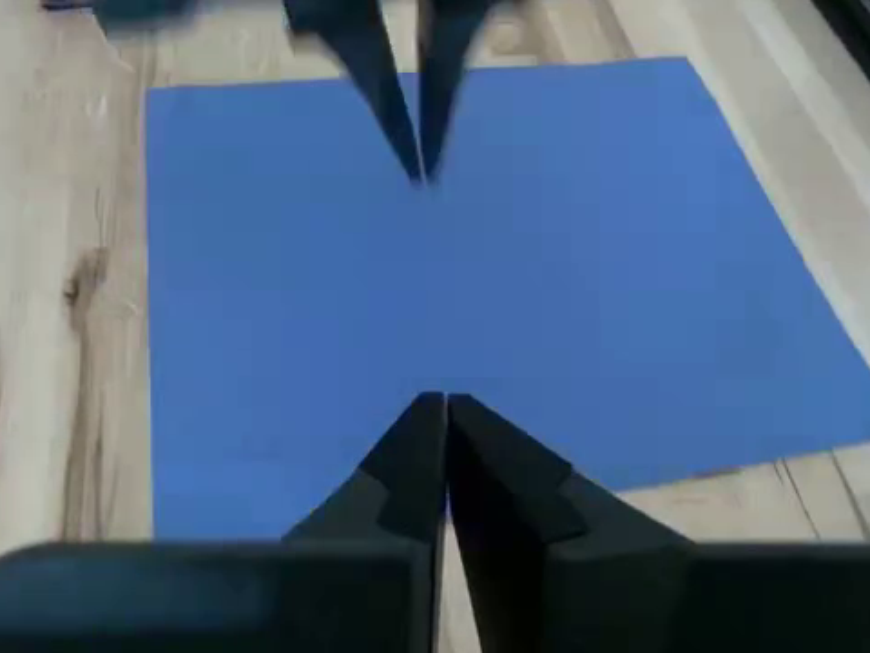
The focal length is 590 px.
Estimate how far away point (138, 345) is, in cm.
23.5
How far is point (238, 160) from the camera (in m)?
0.281
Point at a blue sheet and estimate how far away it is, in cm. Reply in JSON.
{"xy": [580, 283], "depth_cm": 26.7}
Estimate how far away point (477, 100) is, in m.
0.314
